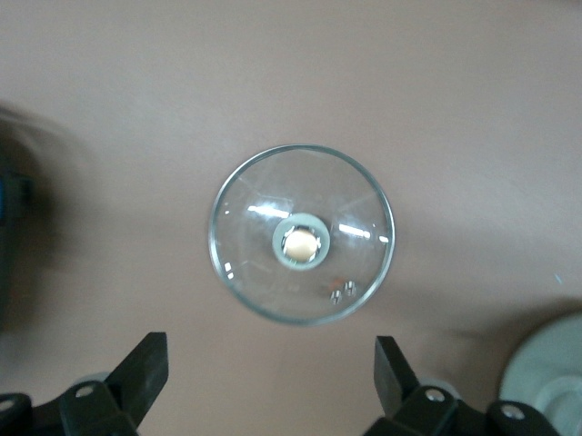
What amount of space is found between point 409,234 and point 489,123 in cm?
17.1

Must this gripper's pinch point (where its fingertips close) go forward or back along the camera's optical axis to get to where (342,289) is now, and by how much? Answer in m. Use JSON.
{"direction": "forward", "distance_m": 0.307}

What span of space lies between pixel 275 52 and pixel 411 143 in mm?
205

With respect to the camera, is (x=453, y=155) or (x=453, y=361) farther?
(x=453, y=361)

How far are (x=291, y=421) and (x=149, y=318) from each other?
0.246 meters

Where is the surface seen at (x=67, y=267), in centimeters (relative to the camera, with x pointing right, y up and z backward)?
(-31.0, -6.3, -47.9)

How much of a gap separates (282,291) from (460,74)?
0.356 m

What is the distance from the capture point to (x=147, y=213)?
466 mm

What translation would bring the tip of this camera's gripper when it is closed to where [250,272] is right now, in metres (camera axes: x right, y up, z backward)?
(-0.048, -0.006, -0.308)

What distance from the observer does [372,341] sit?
0.478 meters

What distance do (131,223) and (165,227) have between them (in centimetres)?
4.6

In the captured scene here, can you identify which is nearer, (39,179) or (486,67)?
(486,67)

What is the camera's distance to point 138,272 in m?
0.477

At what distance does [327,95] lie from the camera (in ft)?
1.449

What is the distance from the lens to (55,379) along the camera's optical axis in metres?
0.500

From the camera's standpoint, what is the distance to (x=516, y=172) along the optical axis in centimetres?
44.6

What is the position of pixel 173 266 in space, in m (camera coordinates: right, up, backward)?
(-0.163, -0.060, -0.474)

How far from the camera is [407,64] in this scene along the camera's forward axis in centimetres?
43.4

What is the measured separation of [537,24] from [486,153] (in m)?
0.164

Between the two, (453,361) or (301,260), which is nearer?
(301,260)

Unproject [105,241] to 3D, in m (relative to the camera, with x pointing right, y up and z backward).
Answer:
(-0.254, -0.026, -0.473)

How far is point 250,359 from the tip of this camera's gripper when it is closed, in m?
0.351

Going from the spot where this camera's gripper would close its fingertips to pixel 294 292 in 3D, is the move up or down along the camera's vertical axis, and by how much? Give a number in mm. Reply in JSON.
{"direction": "down", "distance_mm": 33}

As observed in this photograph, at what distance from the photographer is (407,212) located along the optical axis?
1.497 ft

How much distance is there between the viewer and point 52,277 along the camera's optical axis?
1.579ft
